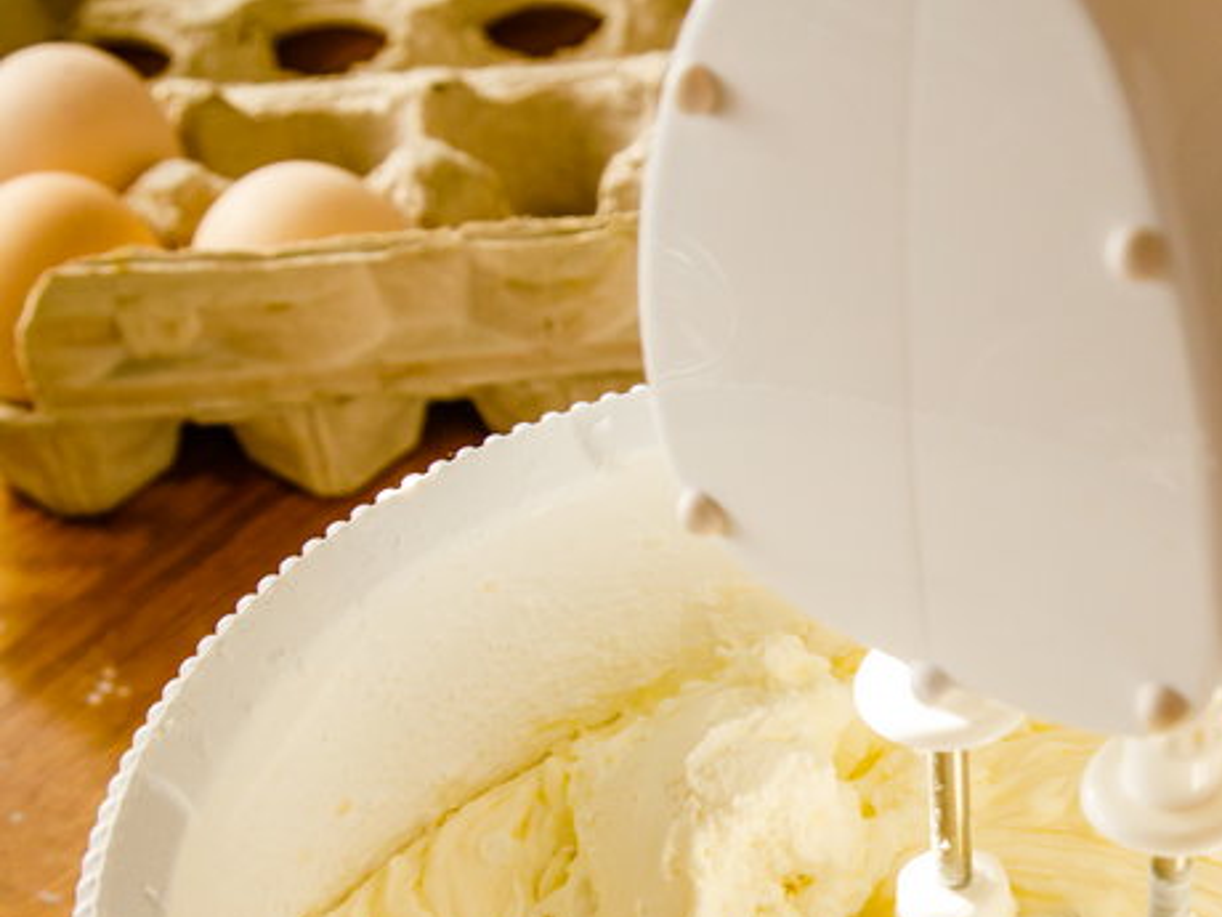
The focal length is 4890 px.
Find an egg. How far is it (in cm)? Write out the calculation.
Pixel: (296, 208)
Edge pixels: (203, 221), (399, 203)
Size in pixels = √((399 - 203)² + (221 - 203)²) = 197 px
Actual size ≈ 4.1 cm
Distance = focal length · actual size / size in pixels = 4890 · 4.1 / 197 = 101.8 cm
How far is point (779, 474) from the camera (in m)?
0.696
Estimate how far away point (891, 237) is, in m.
0.660
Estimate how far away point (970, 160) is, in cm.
64.9
